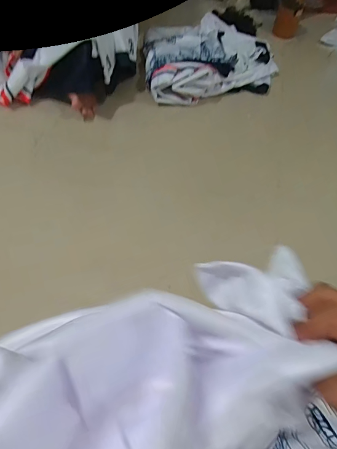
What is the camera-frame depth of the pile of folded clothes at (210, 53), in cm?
106.0
